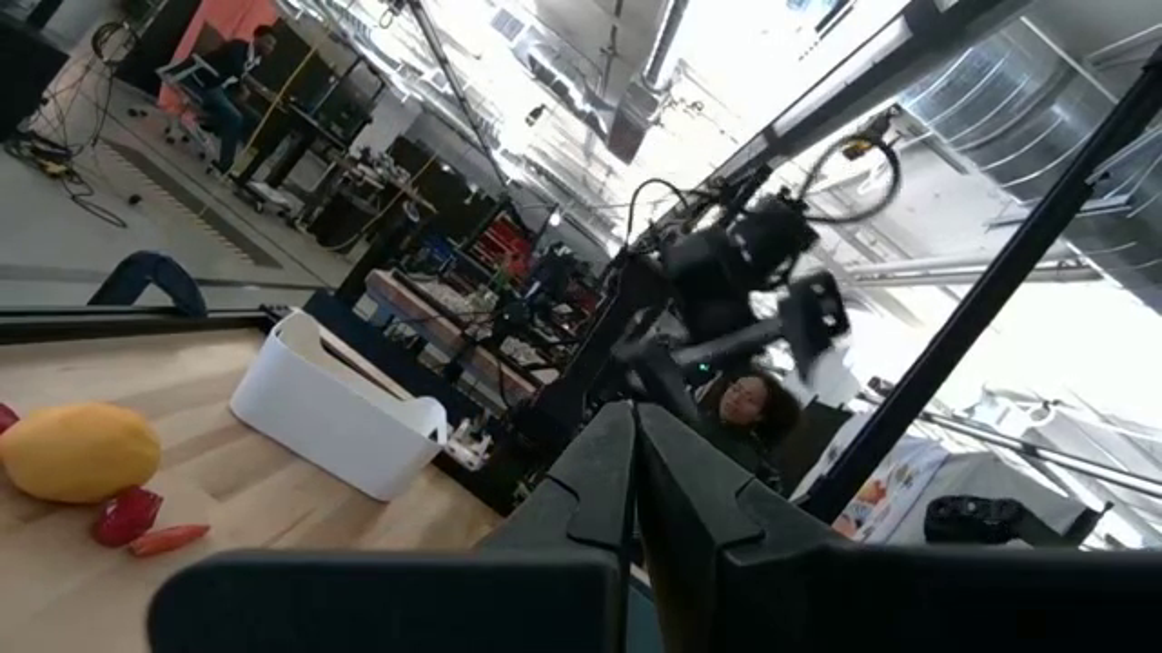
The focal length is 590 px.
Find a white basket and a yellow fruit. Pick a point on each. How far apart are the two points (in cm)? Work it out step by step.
White basket: pixel (304, 399), depth ≈ 53.1 cm
Yellow fruit: pixel (78, 450), depth ≈ 31.7 cm
Gap in the image plane ≈ 2.2 cm
Depth gap = 53.1 − 31.7 = 21.4 cm
Straight-line distance = √(gap in the image plane² + depth gap²) = √(2.2² + 21.4²) = 21.5 cm
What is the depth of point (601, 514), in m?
0.065
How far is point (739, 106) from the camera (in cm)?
390.3
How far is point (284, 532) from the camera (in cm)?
43.7
